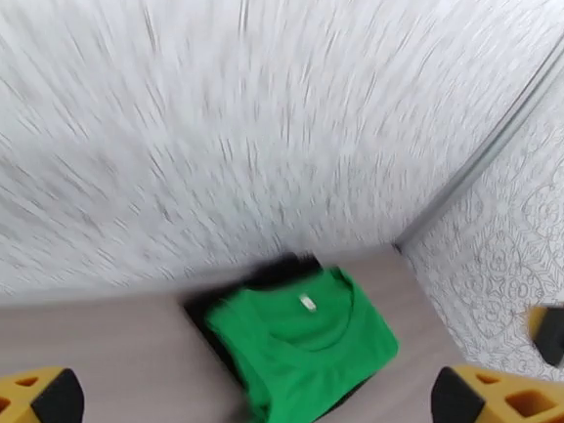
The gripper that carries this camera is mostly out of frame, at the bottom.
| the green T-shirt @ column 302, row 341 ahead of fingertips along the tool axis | 292 millimetres. |
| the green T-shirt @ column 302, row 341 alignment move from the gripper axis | 71 millimetres right, 282 millimetres down. |
